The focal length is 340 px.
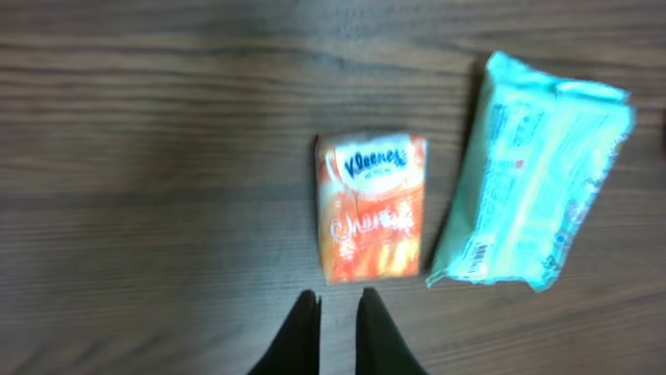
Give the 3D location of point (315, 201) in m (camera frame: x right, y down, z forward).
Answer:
(-0.010, 0.007, 0.188)

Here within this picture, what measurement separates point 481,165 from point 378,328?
0.128 m

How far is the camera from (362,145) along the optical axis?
15.8cm

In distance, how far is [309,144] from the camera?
177 millimetres

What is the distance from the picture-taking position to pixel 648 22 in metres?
0.181

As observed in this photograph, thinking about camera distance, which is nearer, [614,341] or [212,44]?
[212,44]

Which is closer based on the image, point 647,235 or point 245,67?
point 245,67

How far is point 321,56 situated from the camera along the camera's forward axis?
0.536 feet

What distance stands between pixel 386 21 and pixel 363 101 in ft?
0.128

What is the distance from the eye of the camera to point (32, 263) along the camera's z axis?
0.177m

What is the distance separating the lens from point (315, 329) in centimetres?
7.7

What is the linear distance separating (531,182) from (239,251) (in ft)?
0.532

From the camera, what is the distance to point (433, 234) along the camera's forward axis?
206mm

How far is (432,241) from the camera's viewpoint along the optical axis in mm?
208

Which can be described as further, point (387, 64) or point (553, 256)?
point (553, 256)

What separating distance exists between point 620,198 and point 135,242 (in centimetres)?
29.6

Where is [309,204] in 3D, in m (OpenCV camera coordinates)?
(-0.014, 0.009, 0.188)
